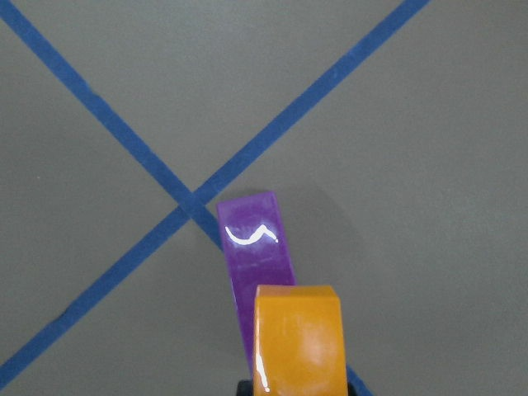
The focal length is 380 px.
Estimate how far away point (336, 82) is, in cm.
21.4
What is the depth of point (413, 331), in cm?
21.7
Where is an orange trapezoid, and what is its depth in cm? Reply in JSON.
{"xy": [296, 339], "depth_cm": 13.5}
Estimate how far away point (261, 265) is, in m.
0.183
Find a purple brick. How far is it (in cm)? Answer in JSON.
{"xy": [256, 247], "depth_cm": 18.4}
